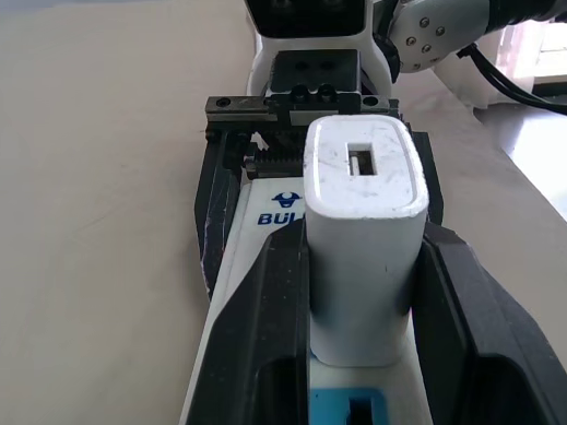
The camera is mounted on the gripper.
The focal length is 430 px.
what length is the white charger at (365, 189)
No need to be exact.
Taking its longest dimension, the white charger at (365, 189) measures about 6 cm.
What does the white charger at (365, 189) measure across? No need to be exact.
The span of the white charger at (365, 189) from edge to edge is 2 cm.
